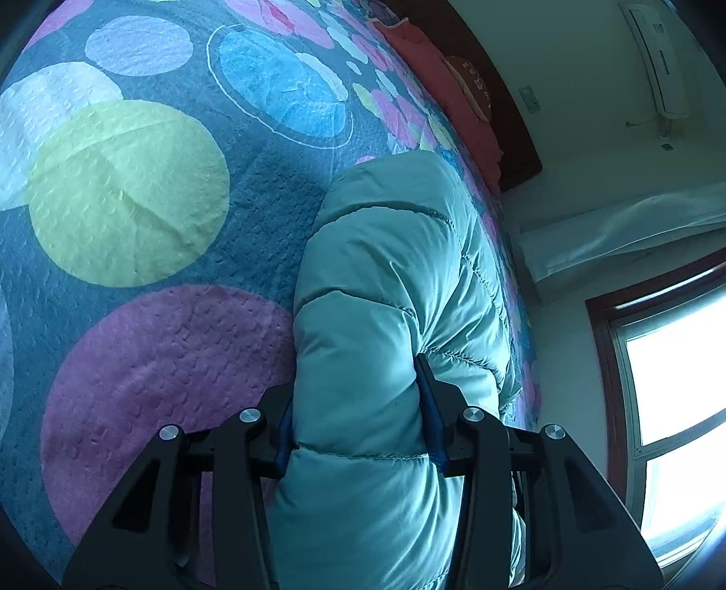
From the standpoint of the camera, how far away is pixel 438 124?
0.684 m

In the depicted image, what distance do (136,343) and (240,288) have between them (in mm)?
54

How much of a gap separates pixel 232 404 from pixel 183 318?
40 mm

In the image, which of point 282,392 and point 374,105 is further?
point 374,105

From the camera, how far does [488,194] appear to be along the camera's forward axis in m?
1.054

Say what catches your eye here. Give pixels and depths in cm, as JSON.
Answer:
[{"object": "circle-patterned bedspread", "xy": [136, 190], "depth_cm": 8.1}, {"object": "teal puffer jacket", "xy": [386, 295], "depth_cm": 11.2}]

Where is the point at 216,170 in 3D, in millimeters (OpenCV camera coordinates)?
(-74, -62, 117)

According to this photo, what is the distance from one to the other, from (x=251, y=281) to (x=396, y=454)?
0.097 m

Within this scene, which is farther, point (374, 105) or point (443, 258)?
point (374, 105)

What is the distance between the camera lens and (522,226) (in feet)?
4.531

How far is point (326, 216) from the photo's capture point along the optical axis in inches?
5.85

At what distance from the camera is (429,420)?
0.297 ft

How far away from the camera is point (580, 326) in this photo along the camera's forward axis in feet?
2.652

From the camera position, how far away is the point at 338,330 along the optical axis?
10.6 centimetres

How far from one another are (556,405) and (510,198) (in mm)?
1302

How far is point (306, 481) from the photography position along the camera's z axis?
0.258ft

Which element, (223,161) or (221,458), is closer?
(221,458)

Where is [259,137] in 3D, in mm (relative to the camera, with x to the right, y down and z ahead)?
(-64, -96, 144)
